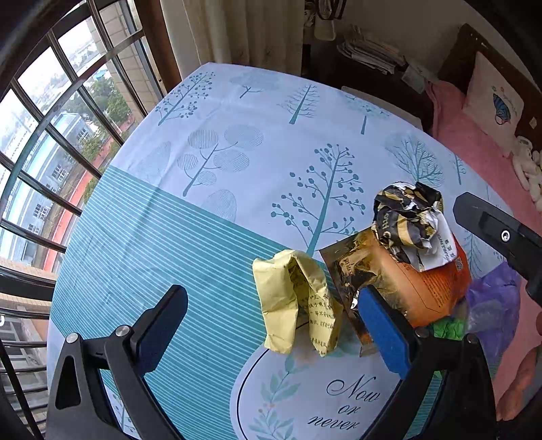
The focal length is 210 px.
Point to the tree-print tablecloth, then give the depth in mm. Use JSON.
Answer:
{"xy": [237, 142], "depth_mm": 205}

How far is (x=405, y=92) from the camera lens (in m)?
0.554

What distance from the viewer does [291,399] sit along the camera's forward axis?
0.434ft

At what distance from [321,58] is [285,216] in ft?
3.031

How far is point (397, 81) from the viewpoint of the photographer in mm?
550

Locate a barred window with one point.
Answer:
[51, 135]

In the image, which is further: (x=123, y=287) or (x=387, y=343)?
(x=123, y=287)

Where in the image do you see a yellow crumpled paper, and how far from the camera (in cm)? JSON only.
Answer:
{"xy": [291, 298], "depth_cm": 12.7}

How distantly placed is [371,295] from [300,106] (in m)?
0.228

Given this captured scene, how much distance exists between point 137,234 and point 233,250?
0.100m

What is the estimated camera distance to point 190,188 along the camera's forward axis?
18.9 cm

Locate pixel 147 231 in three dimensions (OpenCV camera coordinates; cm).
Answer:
(-11.7, 0.2, 17.6)

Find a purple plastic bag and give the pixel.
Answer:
[491, 305]

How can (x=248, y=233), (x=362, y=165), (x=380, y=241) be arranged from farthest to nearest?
(x=362, y=165) → (x=248, y=233) → (x=380, y=241)

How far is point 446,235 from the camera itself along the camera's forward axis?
125 mm

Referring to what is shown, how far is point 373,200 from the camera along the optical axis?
187mm

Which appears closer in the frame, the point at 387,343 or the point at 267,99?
the point at 387,343

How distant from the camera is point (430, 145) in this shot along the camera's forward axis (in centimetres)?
21.7

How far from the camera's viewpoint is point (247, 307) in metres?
0.158

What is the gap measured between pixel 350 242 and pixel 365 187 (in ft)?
0.209

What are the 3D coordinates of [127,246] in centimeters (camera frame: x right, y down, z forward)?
(-14.1, 1.7, 17.1)
